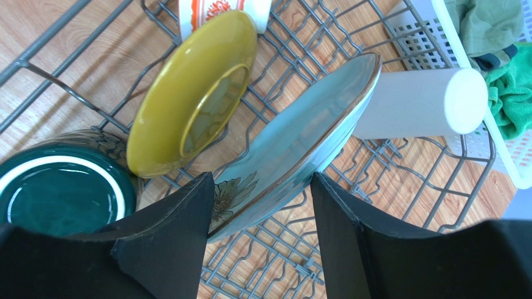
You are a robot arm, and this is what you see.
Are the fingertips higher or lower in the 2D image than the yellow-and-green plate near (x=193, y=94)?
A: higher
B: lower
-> B
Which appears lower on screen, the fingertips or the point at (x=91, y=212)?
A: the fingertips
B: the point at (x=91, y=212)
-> B
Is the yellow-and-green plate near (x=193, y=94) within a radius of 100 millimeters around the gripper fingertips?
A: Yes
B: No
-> A
